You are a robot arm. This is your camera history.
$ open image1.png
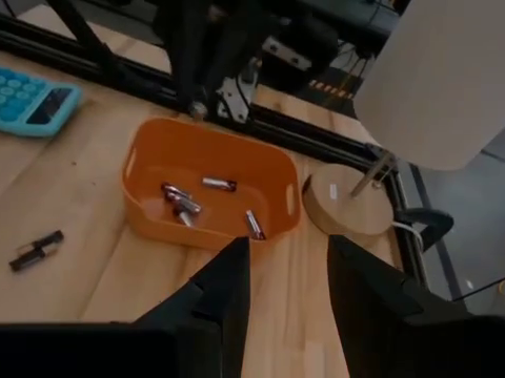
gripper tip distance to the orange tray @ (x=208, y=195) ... 37 cm
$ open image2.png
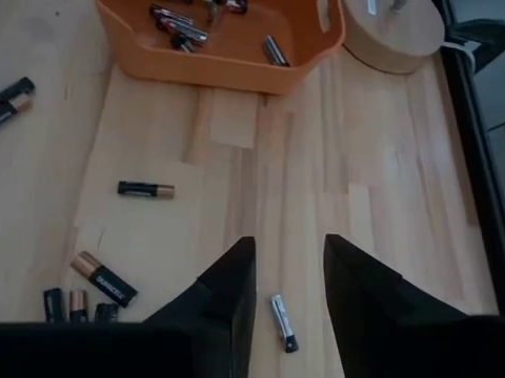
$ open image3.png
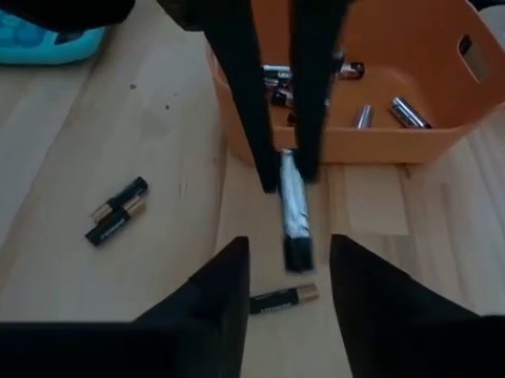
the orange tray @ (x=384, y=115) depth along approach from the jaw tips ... 21 cm
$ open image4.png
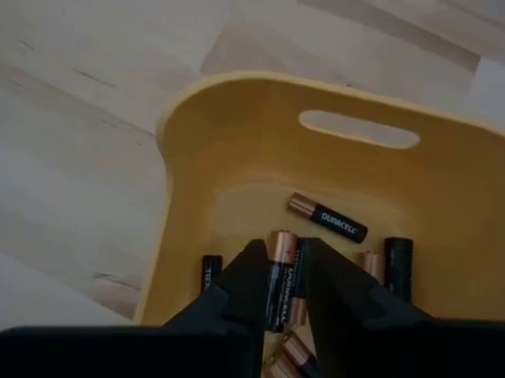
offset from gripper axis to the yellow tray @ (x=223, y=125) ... left by 2 cm / up by 3 cm
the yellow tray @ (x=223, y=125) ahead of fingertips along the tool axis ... 5 cm
